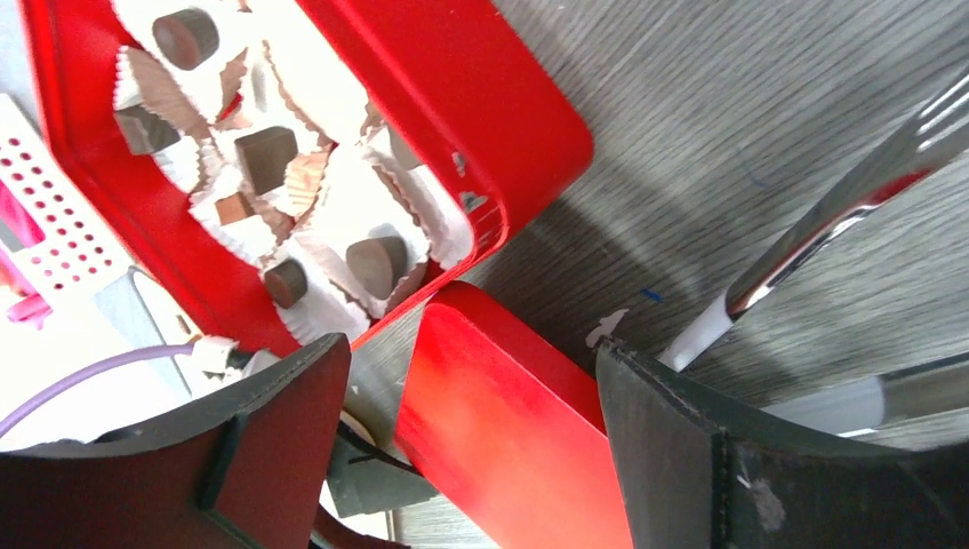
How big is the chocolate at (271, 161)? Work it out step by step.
Physical span ≈ 2.8 cm
Edges: (260, 130), (280, 185)
Span in the image = √((280 - 260)² + (185 - 130)²) = 59 px
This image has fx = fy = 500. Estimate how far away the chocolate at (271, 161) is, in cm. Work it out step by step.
Distance from the camera = focal length · physical span / span in the image = 500 · 2.8 / 59 = 23.7 cm
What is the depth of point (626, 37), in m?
0.14
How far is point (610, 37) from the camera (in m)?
0.14
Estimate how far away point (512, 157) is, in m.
0.14
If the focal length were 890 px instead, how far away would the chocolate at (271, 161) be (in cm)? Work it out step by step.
Distance from the camera = focal length · physical span / span in the image = 890 · 2.8 / 59 = 42.2 cm
